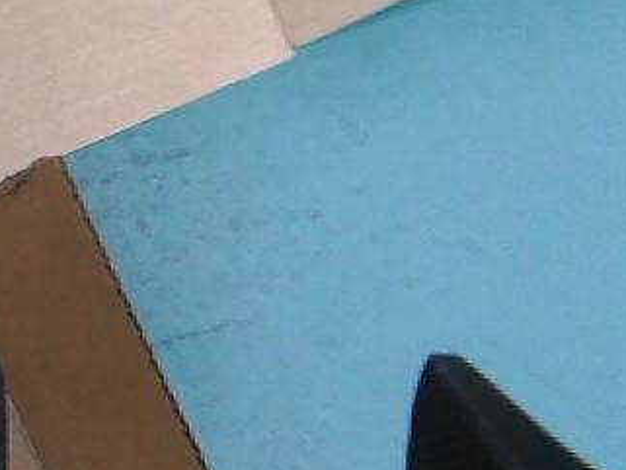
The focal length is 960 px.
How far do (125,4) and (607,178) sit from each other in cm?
15.0

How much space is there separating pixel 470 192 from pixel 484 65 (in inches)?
1.45

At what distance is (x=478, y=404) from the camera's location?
0.108 meters

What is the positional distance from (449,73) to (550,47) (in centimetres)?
3.4

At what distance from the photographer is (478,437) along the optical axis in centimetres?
10.2

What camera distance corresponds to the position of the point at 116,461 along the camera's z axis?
0.191 meters

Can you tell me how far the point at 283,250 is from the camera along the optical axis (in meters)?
0.259

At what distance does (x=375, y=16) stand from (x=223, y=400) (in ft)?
0.372

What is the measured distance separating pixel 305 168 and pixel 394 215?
0.029 meters

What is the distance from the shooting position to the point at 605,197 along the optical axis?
11.63 inches

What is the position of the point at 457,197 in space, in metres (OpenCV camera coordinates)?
(0.040, -0.011, 0.278)

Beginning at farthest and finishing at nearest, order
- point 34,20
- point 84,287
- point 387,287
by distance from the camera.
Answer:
1. point 387,287
2. point 34,20
3. point 84,287

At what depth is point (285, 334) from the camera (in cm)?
25.9

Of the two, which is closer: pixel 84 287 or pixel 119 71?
pixel 84 287

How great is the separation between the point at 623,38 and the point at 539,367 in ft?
0.332

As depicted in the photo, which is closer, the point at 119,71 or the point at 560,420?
the point at 119,71

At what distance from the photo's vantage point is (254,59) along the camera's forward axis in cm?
25.7

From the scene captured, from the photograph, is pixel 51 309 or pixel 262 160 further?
pixel 262 160

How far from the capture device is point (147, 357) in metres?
0.160

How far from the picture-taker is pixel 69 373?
191mm

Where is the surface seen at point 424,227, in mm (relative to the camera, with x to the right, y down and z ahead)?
(31, -2, 274)

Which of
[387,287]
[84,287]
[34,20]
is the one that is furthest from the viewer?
[387,287]

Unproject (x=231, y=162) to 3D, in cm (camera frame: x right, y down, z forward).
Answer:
(-2.2, -1.9, 25.4)
